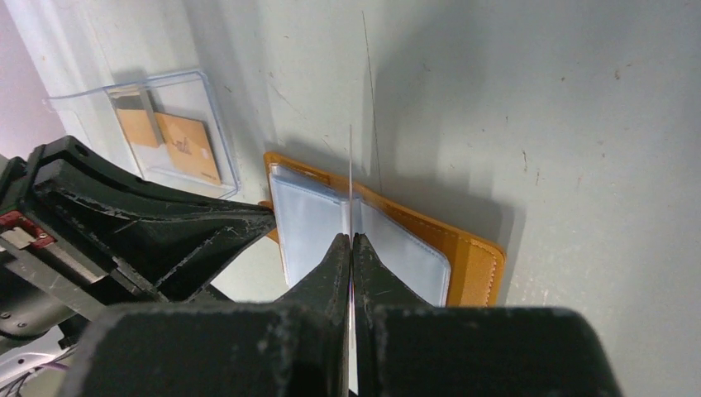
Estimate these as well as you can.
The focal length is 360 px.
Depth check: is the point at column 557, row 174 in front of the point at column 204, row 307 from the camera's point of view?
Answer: no
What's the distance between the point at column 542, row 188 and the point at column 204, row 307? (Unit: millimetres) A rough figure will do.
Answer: ~127mm
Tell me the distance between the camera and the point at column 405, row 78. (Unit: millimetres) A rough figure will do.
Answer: ~147mm
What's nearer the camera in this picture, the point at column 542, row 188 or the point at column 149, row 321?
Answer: the point at column 149, row 321
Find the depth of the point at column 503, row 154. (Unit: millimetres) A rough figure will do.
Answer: ~133mm
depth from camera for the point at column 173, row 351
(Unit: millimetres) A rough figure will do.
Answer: ~32mm
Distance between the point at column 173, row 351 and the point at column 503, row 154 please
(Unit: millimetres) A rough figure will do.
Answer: ~128mm
